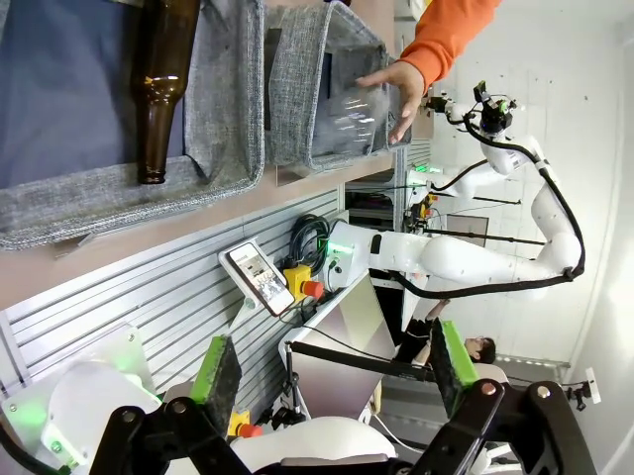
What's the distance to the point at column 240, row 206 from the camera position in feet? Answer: 1.5 ft
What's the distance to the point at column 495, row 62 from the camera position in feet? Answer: 9.6 ft
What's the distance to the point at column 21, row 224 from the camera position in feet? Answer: 0.6 ft
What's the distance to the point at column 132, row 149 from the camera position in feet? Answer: 1.0 ft
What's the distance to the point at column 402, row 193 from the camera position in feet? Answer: 6.8 ft
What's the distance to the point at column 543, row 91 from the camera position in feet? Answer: 9.1 ft
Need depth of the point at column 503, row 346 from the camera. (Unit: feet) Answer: 12.3 ft
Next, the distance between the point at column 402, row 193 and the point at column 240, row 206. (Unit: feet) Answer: 5.7 ft
